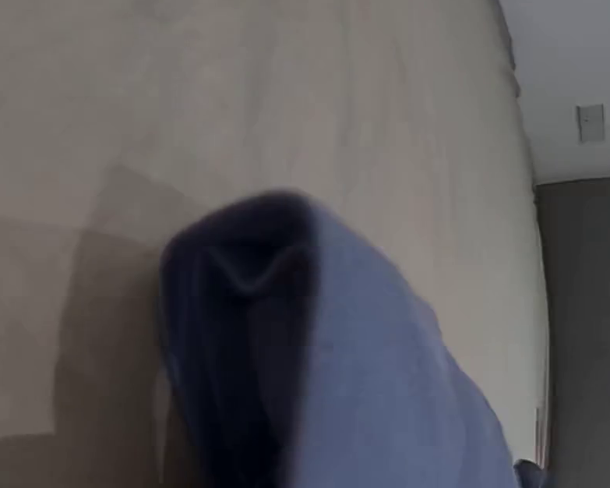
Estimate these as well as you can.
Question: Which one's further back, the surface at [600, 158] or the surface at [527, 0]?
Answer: The surface at [600, 158]

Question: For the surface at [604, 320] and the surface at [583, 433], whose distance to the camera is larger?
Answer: The surface at [604, 320]

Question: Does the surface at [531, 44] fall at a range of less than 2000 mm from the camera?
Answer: Yes

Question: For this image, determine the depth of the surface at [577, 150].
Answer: 1453 mm

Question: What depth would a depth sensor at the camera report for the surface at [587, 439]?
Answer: 978 mm

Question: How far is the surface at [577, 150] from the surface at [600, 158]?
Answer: 107 mm

